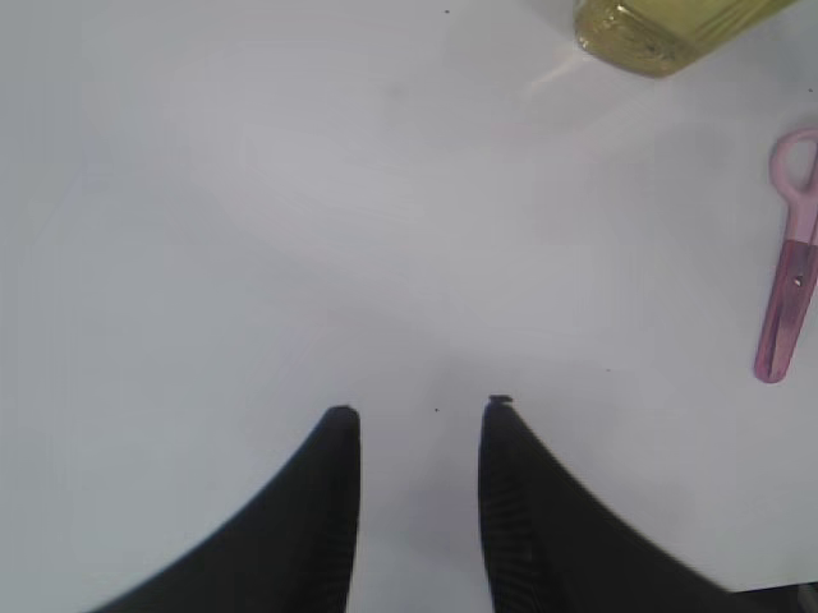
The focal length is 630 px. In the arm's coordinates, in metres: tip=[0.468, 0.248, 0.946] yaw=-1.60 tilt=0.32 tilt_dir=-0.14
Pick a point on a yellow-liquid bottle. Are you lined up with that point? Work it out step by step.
Yellow-liquid bottle: pixel (658, 23)
Spot straight below the gripper: (400, 332)
Offset right in the image ≈ 0.104 m
Offset up in the image ≈ 0.134 m
Image right, in the arm's axes = (cos(yaw), sin(yaw)) = (cos(-1.60), sin(-1.60)) = (-0.029, -1.000)
Image up, in the arm's axes = (-sin(yaw), cos(yaw)) = (1.000, -0.029)
Move = offset right × image right + offset up × image up = 0.104 × (-0.029, -1.000) + 0.134 × (1.000, -0.029) = (0.131, -0.108) m
New position = tip + move = (0.468, 0.248) + (0.131, -0.108) = (0.599, 0.140) m
Length of the move = √(0.131² + (-0.108)²) = 0.170 m
Lined up (within 0.02 m)? 0.170 ≥ 0.02, so no
